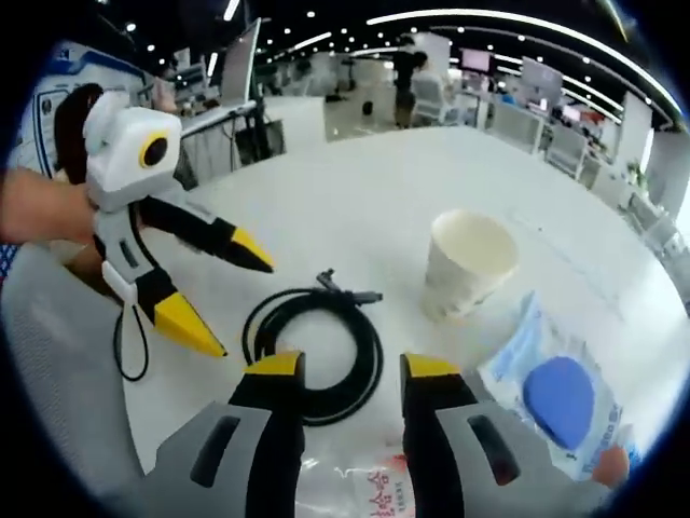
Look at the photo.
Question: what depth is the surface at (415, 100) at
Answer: 90.5 inches

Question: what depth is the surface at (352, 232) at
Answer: 10.9 inches

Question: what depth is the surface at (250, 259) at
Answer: 7.1 inches

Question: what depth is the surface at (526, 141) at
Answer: 54.3 inches

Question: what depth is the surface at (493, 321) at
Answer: 7.1 inches

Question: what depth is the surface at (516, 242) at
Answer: 10.2 inches

